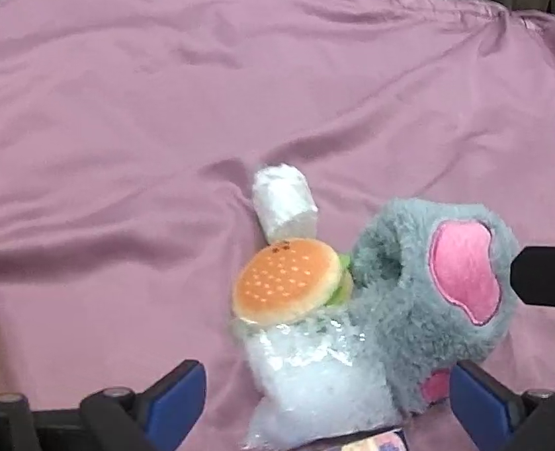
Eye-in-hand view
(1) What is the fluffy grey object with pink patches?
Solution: It looks like a plush animal paw.
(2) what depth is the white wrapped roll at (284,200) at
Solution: 0.262 m.
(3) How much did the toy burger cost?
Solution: The photo doesn't show a price, so I can't tell what it cost.
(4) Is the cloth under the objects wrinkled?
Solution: Yes, it is.
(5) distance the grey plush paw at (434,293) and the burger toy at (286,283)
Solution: 0.069 m.
